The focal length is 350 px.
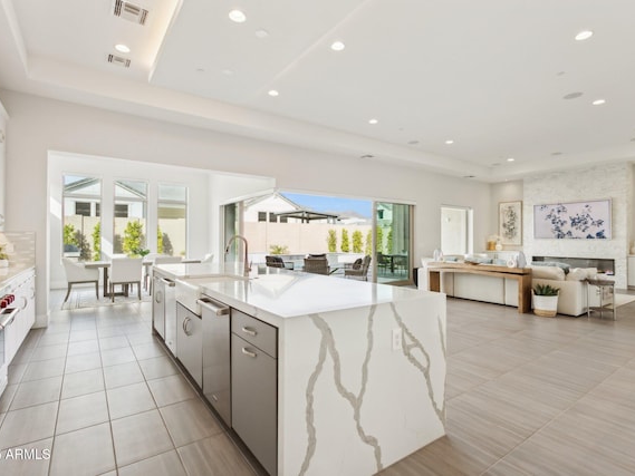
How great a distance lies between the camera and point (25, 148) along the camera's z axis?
15.5ft

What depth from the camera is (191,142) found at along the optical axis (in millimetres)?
5895

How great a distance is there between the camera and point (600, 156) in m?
7.99

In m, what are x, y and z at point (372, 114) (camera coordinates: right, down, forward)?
(0.94, -2.12, 5.89)

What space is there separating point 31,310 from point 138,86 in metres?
3.22

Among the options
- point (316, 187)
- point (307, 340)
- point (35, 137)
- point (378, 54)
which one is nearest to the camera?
point (307, 340)

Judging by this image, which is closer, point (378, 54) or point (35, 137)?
point (378, 54)

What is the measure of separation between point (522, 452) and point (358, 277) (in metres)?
6.22

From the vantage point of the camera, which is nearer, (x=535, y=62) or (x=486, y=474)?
(x=486, y=474)

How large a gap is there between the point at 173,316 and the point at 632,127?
8.34m

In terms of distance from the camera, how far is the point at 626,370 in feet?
10.2

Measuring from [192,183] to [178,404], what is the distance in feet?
28.6

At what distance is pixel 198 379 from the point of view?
8.73 feet

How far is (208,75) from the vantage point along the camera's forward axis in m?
4.42

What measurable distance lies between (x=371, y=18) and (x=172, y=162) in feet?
12.7

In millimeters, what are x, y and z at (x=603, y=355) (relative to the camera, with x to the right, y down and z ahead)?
(2976, 1220, 3517)

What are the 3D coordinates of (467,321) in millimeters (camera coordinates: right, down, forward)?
(2172, 1213, 4955)

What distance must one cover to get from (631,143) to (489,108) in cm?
447

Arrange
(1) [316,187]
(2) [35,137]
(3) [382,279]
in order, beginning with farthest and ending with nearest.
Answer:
1. (3) [382,279]
2. (1) [316,187]
3. (2) [35,137]

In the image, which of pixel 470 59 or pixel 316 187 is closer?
pixel 470 59

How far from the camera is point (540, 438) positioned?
2.07 meters

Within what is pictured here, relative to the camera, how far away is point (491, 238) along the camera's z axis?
10.9m

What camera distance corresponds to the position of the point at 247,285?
2521 mm
